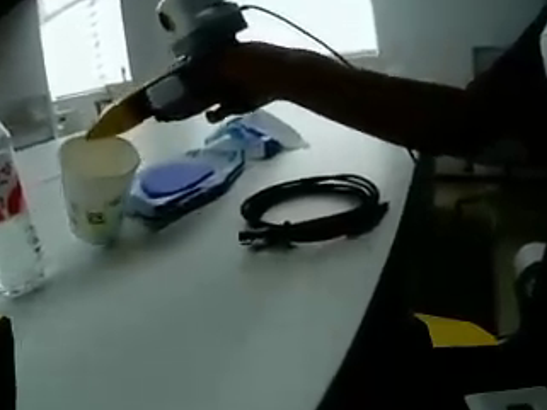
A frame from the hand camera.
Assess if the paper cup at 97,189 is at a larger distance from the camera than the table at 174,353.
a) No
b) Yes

b

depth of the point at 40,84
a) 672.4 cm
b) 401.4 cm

b

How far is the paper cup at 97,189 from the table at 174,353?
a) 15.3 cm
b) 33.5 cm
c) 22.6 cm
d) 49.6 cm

a

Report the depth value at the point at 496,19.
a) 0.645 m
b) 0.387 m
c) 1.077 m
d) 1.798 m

d

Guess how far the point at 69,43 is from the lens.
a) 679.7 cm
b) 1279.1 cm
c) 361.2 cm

c

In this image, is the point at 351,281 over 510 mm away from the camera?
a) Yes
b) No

b

